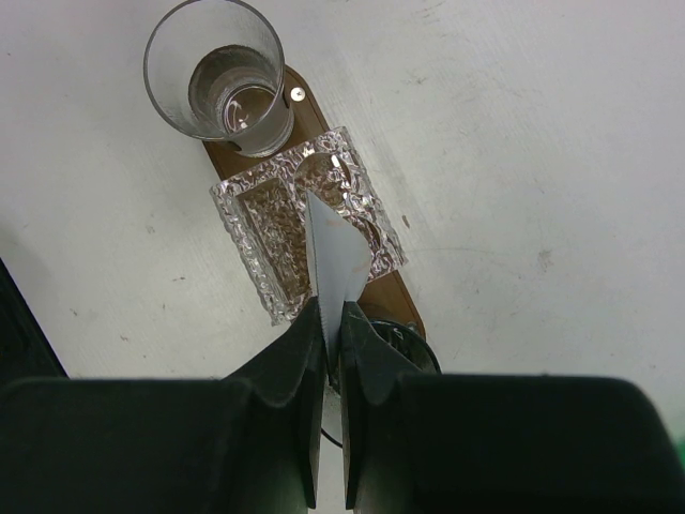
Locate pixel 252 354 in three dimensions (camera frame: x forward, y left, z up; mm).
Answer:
(387, 81, -91)

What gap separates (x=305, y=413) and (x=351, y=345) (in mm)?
30

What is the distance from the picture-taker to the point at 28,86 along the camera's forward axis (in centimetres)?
37.9

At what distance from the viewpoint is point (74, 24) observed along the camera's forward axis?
37.4 centimetres

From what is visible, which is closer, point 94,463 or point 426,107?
point 94,463

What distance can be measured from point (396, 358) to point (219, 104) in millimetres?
297

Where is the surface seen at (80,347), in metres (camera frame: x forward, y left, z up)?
(0.390, 0.242, -0.086)

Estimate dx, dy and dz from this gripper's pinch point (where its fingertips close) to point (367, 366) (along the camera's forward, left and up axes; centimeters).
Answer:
(-6.4, -0.8, -0.4)

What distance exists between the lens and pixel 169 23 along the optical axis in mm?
244

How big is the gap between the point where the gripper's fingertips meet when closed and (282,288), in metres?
0.134

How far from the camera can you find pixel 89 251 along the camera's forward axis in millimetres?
385

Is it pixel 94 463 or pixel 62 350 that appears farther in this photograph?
pixel 62 350

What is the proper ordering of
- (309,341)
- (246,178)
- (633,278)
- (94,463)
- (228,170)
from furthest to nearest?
1. (633,278)
2. (228,170)
3. (246,178)
4. (309,341)
5. (94,463)

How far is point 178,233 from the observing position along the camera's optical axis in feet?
1.254

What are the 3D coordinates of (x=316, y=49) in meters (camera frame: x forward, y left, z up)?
(0.371, 0.021, 0.182)

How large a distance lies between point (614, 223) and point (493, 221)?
109 millimetres

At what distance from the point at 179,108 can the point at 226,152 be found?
0.268ft

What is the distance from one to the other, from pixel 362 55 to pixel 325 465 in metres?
0.374

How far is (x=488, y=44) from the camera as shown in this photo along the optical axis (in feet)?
1.207

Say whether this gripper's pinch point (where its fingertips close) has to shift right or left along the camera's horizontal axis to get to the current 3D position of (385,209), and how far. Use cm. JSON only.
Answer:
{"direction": "right", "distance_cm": 4.4}

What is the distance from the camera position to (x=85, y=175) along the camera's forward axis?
0.381m

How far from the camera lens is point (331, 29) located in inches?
14.56

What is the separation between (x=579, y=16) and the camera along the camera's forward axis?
365mm

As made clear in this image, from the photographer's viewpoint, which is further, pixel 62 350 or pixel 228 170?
pixel 62 350

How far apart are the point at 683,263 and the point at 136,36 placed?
1.744ft

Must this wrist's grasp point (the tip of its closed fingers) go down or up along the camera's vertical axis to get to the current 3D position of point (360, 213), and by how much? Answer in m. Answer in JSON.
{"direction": "up", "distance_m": 0.046}

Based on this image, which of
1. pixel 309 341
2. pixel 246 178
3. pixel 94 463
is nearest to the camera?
pixel 94 463
